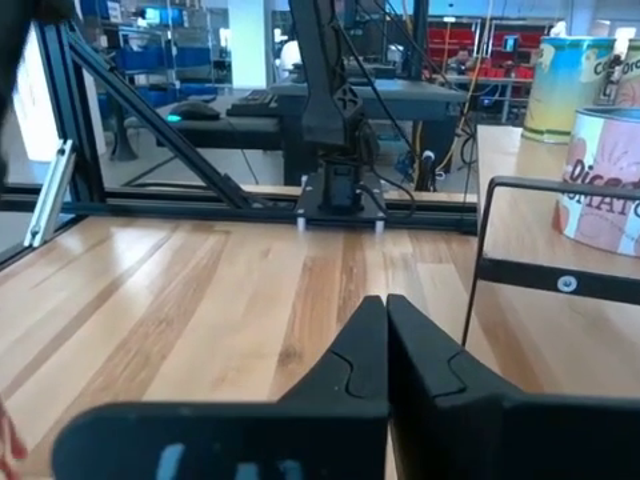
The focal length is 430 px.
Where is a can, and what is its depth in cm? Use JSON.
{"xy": [572, 62], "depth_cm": 41.3}
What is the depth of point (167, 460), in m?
0.035
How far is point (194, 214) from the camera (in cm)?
61.8
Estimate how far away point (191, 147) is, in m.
0.585
